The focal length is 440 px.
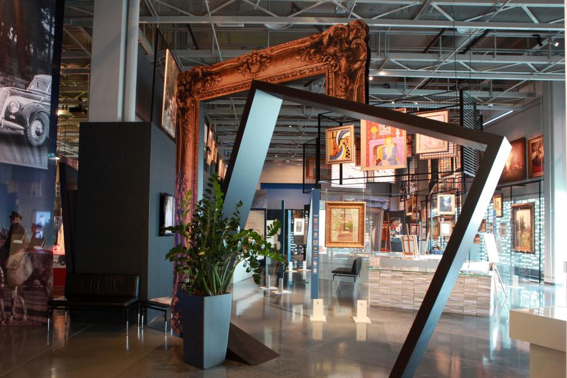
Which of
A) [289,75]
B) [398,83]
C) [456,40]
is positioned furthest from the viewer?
[398,83]

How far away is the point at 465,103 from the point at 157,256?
7671 mm

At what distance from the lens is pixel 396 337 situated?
6293 mm

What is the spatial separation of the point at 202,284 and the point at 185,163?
2.14 metres

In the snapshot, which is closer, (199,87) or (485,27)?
(199,87)

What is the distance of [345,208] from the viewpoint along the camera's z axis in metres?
9.52

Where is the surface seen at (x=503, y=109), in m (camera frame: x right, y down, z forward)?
(7.58, -2.74, 15.29)

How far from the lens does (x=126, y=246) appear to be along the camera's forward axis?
23.9ft

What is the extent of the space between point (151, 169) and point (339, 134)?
4.83 m

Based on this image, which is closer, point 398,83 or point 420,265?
point 420,265

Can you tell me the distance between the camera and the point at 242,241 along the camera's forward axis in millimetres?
4766

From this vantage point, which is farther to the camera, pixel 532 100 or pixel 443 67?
pixel 532 100

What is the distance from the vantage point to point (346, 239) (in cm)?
940

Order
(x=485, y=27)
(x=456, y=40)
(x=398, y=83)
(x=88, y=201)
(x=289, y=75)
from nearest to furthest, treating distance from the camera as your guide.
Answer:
(x=289, y=75) < (x=88, y=201) < (x=485, y=27) < (x=456, y=40) < (x=398, y=83)

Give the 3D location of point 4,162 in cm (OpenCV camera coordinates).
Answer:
(-408, -39, 650)

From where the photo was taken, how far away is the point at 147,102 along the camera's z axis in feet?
31.2

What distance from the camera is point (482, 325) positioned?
7281 mm

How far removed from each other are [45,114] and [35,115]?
23cm

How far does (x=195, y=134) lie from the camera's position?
20.4 ft

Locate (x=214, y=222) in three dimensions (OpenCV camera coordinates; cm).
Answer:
(-72, 35, 466)

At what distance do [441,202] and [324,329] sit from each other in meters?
7.93

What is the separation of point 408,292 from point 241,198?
205 inches

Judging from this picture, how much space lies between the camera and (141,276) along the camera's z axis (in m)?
7.23
